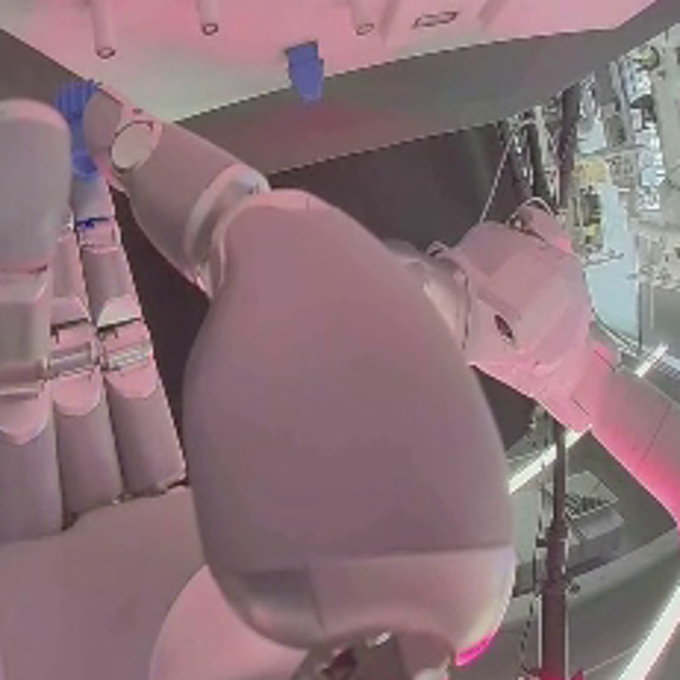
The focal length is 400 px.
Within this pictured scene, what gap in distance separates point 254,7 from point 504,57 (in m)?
0.248

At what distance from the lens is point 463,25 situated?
0.708 feet

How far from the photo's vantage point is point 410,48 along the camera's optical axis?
0.818ft

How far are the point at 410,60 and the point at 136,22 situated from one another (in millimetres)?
208

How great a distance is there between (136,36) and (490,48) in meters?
0.264

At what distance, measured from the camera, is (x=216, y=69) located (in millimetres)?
205

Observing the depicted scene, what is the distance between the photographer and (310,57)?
0.203m

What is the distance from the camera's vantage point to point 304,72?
0.667 feet

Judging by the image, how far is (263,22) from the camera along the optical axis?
0.168 meters

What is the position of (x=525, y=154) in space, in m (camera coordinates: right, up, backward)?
(0.395, 0.276, -0.764)

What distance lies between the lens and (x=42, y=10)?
0.311 feet

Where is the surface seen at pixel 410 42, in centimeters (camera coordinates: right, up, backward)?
(5.4, 14.3, -22.5)

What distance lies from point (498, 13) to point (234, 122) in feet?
0.740

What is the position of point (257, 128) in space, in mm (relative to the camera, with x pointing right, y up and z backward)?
(-74, 166, -360)

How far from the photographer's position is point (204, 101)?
0.251m

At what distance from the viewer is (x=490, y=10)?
19.7 centimetres
